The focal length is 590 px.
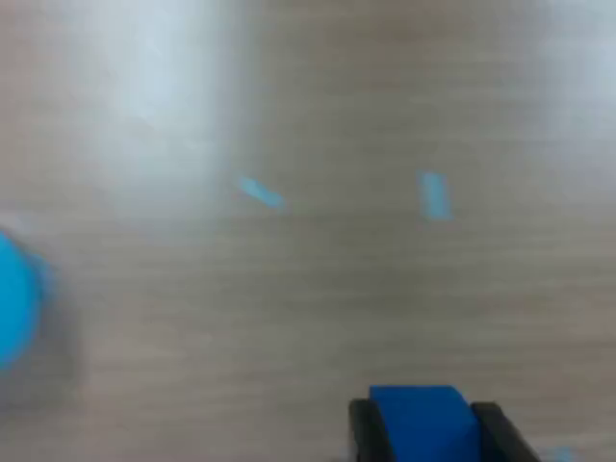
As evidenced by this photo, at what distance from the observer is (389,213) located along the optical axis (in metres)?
0.313

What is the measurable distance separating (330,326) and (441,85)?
0.141 metres

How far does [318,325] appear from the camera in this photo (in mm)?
316

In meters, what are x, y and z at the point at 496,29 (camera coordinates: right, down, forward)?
(0.099, -0.106, 0.310)

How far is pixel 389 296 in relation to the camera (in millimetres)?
315

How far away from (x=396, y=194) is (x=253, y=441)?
153 mm

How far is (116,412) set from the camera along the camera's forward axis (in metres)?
0.317

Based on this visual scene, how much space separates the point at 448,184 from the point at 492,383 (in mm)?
109

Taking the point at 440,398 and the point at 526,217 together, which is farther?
the point at 526,217

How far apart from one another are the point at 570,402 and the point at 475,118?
0.523ft

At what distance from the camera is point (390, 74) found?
0.310 meters

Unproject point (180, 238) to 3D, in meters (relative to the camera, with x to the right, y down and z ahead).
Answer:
(-0.067, 0.003, 0.314)

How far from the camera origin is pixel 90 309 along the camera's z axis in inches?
12.41

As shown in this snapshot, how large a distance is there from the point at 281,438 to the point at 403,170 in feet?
0.517

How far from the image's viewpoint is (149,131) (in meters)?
0.311

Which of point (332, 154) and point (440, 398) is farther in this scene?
point (332, 154)

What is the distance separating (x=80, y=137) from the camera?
31.1 centimetres

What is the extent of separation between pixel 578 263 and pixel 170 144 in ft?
0.737

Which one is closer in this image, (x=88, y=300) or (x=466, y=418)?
(x=466, y=418)

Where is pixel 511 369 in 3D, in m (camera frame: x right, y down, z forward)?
(0.109, 0.073, 0.316)

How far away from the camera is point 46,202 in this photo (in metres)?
0.313
